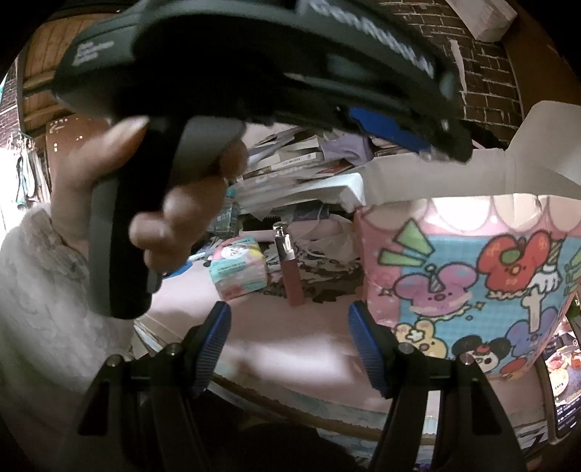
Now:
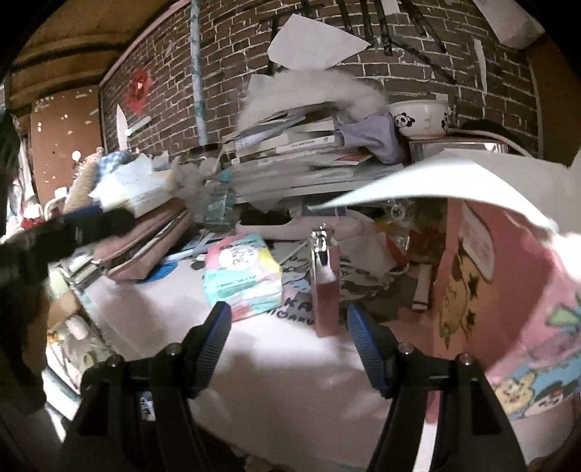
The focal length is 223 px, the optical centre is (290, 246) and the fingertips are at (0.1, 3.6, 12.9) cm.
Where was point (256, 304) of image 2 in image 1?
[247, 284]
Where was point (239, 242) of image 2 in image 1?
[237, 242]
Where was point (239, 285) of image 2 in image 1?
[234, 268]
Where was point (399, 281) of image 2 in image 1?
[361, 267]
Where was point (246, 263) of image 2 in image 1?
[239, 254]
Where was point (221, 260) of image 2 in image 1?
[223, 253]
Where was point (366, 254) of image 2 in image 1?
[339, 248]
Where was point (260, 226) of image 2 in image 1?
[257, 231]
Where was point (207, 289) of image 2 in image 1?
[211, 272]
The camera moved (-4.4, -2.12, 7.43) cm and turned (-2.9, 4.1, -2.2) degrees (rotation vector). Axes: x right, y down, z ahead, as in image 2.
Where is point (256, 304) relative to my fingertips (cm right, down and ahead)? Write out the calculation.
In image 1: (247, 284)
Lens distortion: small
Without the rotation = (247, 284) rotated by (2.9, -4.1, 2.2) degrees = (229, 271)
Disparity in y = 271 − 304 = -33 px
Pixels from centre = 271 − 246 = 25 px
Depth = (focal length × move down − pixels from centre × move ahead) ÷ disparity = (223 × (-2.12) − 25 × 7.43) ÷ (-33) = (-472.76 − 185.75) ÷ (-33) = -658.51 ÷ (-33) = 20.0 cm
Right of the camera ≈ -3.1 cm
Down from the camera ≈ 5.4 cm
Offset = (right, down, depth) − fingertips = (-3.1, 5.4, 20.0) − (0.1, 3.6, 12.9) = (-3.2, 1.8, 7.1) cm
Would closing now pinch that exact spot? no
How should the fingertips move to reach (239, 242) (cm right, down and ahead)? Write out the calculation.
In image 1: (237, 242)
Lens distortion: small
Without the rotation = (237, 242) rotated by (2.9, -4.1, 2.2) degrees = (220, 228)
Disparity in x = 220 − 239 = -19 px
Pixels from centre = 220 − 290 = -70 px
Depth = (focal length × move right − pixels from centre × move ahead) ÷ disparity = (223 × (-4.4) − (-70) × 7.43) ÷ (-19) = (-981.2 − (-520.1)) ÷ (-19) = -461.1 ÷ (-19) = 24.3 cm
Right of the camera = (x − centre x) × depth ÷ focal length = (239 − 290) × 24.3 ÷ 223 = -5.6 cm
Down from the camera = (y − centre y) × depth ÷ focal length = (242 − 246) × 24.3 ÷ 223 = -0.4 cm
Offset = (right, down, depth) − fingertips = (-5.6, -0.4, 24.3) − (0.1, 3.6, 12.9) = (-5.7, -4.0, 11.4) cm
Would closing now pinch that exact spot? no
